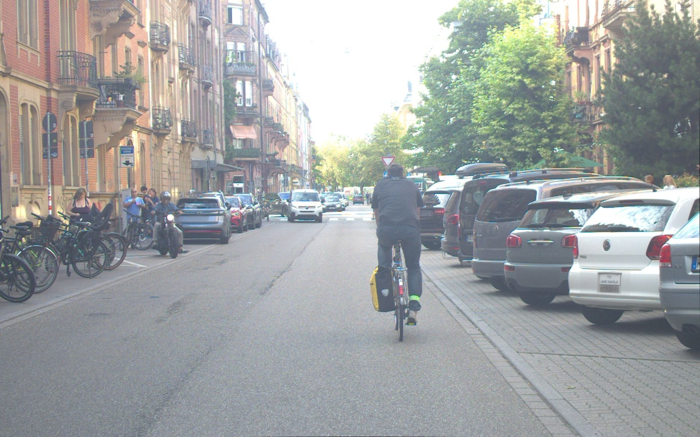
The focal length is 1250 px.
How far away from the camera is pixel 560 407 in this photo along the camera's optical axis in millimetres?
8862

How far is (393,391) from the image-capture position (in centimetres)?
970

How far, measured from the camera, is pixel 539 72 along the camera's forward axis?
54327mm

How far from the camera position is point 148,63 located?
4927 centimetres

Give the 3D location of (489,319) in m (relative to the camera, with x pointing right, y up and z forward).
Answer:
(1.70, -1.26, 14.98)

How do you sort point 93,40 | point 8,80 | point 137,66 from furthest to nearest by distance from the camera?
point 137,66 → point 93,40 → point 8,80

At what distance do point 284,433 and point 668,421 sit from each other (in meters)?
2.50

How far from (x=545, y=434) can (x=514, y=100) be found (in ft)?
159

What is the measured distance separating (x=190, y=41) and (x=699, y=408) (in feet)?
180

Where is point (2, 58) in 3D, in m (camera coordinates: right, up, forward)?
(-7.96, 3.57, 28.83)

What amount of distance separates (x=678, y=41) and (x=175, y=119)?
26.4m

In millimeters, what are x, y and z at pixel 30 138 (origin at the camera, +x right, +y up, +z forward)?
(-7967, 1888, 31345)

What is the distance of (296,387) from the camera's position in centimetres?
990

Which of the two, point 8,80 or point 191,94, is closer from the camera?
point 8,80

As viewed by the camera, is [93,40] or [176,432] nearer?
[176,432]

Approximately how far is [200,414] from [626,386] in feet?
10.9

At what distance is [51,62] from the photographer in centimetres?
3357

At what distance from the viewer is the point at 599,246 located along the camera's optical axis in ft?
42.6

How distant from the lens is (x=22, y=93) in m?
30.6

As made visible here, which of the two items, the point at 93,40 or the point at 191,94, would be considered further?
the point at 191,94

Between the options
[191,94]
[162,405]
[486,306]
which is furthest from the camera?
[191,94]

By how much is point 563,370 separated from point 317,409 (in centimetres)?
271

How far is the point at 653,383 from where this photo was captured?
9.58 m
